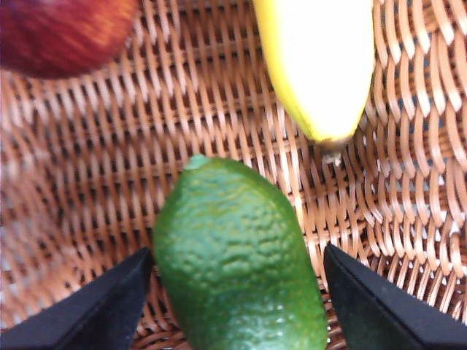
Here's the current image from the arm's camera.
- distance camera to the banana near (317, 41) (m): 0.110
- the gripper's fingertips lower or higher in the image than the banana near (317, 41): lower
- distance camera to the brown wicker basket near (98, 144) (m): 0.147
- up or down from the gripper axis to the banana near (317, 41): up
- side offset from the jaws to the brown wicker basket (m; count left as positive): 0.063
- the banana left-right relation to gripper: right
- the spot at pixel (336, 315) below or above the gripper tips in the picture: below
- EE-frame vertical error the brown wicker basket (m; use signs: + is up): 0.032
